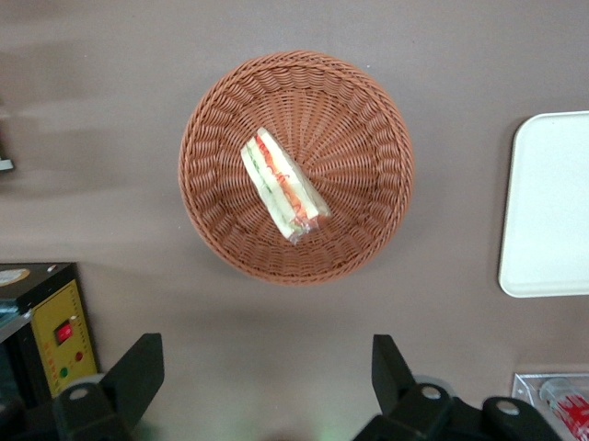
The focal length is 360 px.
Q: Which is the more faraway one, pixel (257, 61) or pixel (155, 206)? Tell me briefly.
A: I'd go with pixel (155, 206).
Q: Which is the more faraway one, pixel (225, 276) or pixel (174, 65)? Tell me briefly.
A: I'd go with pixel (225, 276).
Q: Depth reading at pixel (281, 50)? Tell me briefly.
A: It's roughly 45.3 centimetres from the lens.
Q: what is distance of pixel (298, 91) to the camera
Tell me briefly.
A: Pixel (298, 91) sits about 45.5 centimetres away.
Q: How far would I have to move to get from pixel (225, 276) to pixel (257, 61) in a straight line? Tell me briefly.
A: Looks like 30.9 centimetres.
